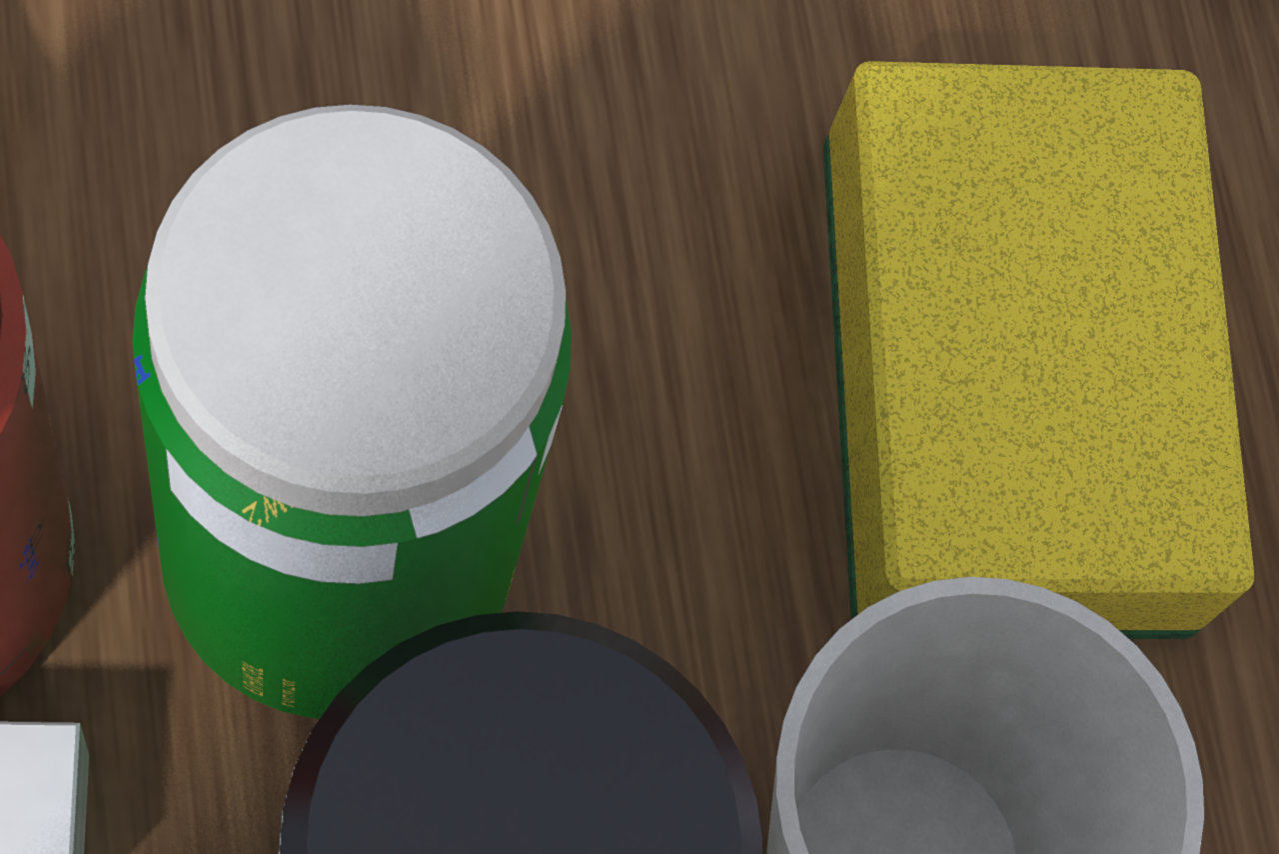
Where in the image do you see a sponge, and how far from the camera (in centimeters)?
(1034, 340), 54.0 centimeters

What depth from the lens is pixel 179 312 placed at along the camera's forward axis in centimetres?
41.2

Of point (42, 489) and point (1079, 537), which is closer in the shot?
point (42, 489)

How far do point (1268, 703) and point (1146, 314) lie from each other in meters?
0.084

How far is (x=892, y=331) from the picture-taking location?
21.15 inches

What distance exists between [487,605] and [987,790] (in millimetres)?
111

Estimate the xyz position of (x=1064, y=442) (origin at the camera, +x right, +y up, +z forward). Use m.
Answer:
(0.082, -0.003, 0.534)

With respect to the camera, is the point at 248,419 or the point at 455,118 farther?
the point at 455,118

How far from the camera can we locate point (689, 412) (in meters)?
0.566

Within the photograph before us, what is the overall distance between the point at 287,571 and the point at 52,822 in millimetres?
87

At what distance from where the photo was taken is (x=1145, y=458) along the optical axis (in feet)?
1.755

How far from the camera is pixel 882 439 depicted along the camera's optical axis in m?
0.531

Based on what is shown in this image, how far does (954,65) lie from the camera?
55.9cm

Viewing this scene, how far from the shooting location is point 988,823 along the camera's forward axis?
541 millimetres

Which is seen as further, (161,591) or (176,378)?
(161,591)

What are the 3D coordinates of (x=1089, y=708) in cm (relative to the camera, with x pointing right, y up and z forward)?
(8.0, -5.0, 49.7)

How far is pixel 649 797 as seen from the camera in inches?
16.78

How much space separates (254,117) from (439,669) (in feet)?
0.607
